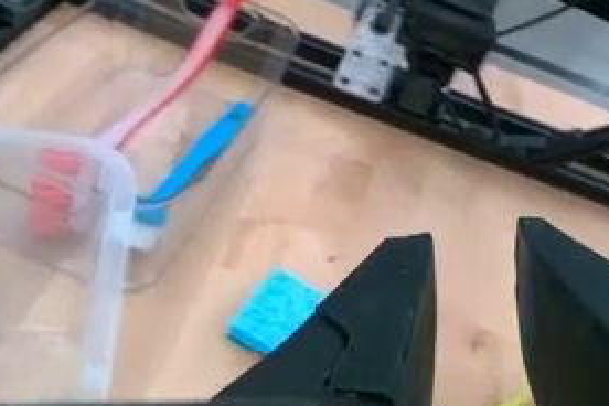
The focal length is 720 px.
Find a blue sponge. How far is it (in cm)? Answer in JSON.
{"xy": [285, 301], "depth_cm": 50.9}
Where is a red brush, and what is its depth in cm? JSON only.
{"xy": [54, 197], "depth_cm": 41.3}
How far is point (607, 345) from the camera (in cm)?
6.9
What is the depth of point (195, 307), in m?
0.496
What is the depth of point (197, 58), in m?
0.557
